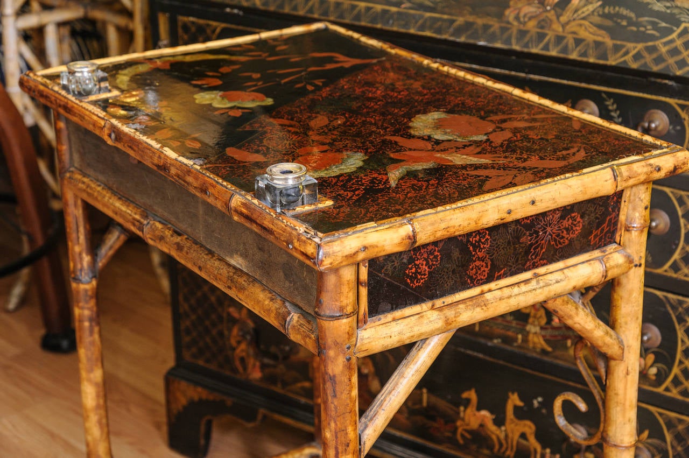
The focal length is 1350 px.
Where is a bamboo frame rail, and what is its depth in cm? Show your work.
Location: (494, 302)
Endpoints: (356, 346), (631, 259)
Size in the image = √((631 - 356)² + (346 - 259)²) = 288 px
Real size ≈ 30.9 cm
Depth = focal length · real size / size in the image = 1350 · 30.9 / 288 = 144.8 cm
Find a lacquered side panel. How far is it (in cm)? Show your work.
Location: (490, 254)
Endpoints: (368, 291), (618, 213)
Size in the image = √((618 - 368)² + (291 - 213)²) = 262 px
Real size ≈ 27.8 cm
Depth = focal length · real size / size in the image = 1350 · 27.8 / 262 = 143.2 cm
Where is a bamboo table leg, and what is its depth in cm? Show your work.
Location: (337, 362)
Endpoints: (337, 268), (340, 457)
Size in the image = √((340 - 337)² + (457 - 268)²) = 189 px
Real size ≈ 19.1 cm
Depth = focal length · real size / size in the image = 1350 · 19.1 / 189 = 136.4 cm
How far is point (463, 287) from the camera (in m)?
1.426
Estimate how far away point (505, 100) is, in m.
1.635
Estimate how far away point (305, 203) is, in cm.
134.6
